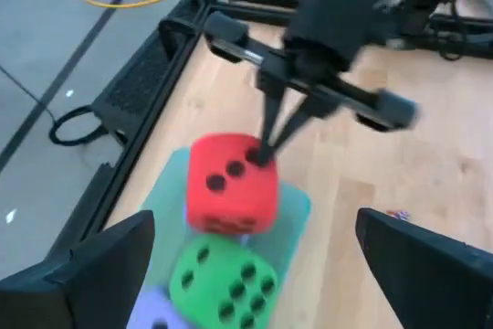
**Question:** 160 millimeters forward along the gripper axis — would that still leave it short of the tray at pixel [299, 206]? Return a boolean.
**Answer:** true

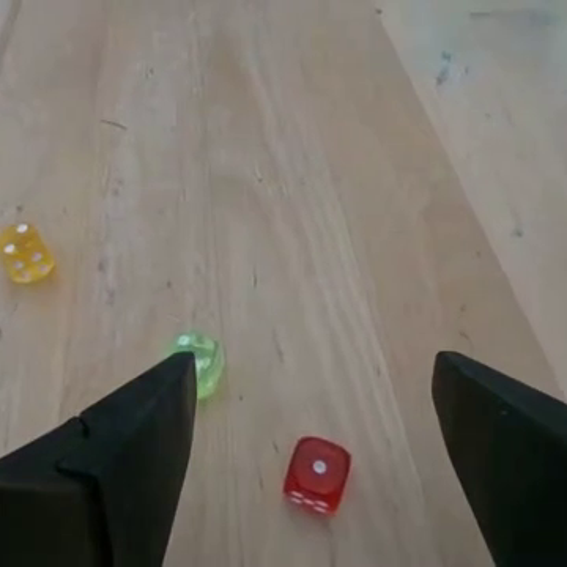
**Question:** 37 millimeters forward along the gripper axis — would that still leave it short of the small yellow die at pixel [24, 251]? Return a boolean.
**Answer:** true

